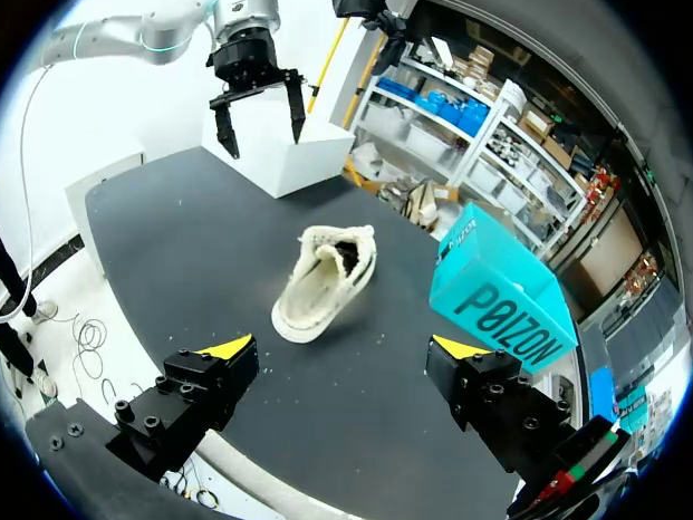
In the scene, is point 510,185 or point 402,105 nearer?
point 510,185

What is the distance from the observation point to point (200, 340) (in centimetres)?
25.8

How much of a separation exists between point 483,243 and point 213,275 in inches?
26.38

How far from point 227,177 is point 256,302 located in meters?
0.367

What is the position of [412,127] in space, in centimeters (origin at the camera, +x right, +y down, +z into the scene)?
(62.5, -125.1, 192.1)

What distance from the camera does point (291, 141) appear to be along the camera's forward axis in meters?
0.446

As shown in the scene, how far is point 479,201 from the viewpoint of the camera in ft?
5.709

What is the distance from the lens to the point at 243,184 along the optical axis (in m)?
0.519

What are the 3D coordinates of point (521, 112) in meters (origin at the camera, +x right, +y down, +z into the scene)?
(1.583, -1.328, 1.360)

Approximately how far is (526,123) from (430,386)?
2.321 m

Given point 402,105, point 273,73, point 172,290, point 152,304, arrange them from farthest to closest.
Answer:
point 402,105
point 172,290
point 152,304
point 273,73

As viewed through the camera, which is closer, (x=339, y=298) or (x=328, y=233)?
(x=339, y=298)

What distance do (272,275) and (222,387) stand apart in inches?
12.64

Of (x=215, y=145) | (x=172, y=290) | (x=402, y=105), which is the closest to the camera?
(x=172, y=290)

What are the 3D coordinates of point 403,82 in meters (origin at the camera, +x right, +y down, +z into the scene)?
(0.599, -1.859, 1.898)

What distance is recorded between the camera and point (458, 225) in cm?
56.2

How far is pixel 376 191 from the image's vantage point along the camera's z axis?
7.236ft

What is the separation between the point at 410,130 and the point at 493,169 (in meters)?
0.880

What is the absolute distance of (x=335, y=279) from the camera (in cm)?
37.4

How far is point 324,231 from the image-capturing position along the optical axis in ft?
1.176

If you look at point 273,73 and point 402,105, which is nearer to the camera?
point 273,73

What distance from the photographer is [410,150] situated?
2.073m

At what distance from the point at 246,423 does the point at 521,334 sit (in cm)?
52.9
